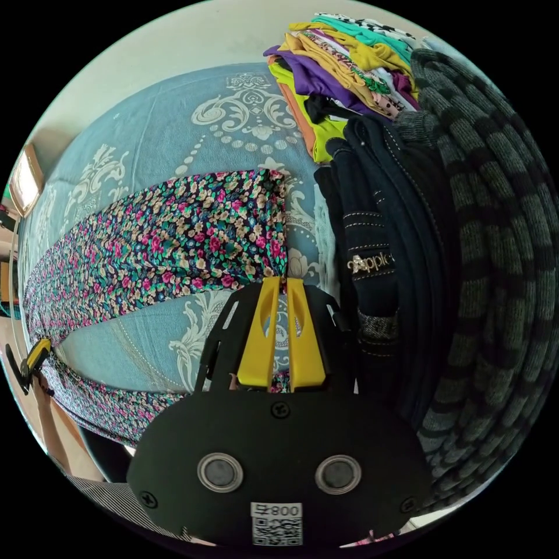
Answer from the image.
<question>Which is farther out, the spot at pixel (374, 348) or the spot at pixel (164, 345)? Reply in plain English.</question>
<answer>The spot at pixel (164, 345), it's more distant.</answer>
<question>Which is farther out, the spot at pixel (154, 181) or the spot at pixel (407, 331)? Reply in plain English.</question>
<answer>The spot at pixel (154, 181), it's more distant.</answer>
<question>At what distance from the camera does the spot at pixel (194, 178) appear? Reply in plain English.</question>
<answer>The depth is 0.212 metres.</answer>
